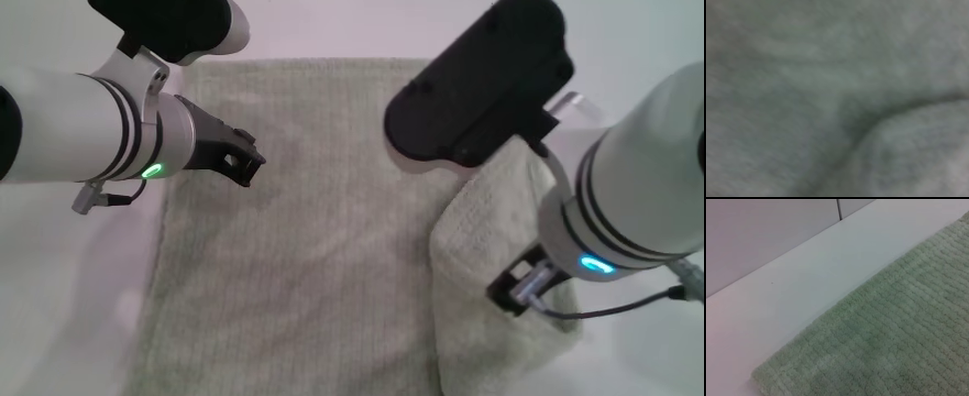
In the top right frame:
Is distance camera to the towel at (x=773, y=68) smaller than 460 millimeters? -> Yes
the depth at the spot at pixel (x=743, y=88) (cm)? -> 24.8 centimeters
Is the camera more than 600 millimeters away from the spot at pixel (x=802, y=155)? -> No
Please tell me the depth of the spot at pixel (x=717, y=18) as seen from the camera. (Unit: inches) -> 10.0 inches
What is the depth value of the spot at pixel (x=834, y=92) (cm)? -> 26.5 centimeters
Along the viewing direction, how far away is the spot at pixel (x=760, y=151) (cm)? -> 24.1 centimeters
